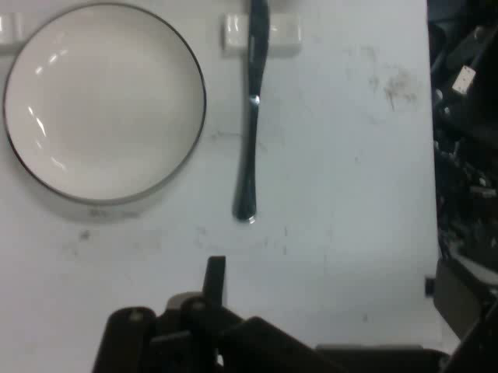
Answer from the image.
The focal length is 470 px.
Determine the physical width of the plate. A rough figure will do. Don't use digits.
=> eighteen centimetres
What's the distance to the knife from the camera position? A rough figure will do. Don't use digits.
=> forty-five centimetres
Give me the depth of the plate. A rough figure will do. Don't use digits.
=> forty-five centimetres
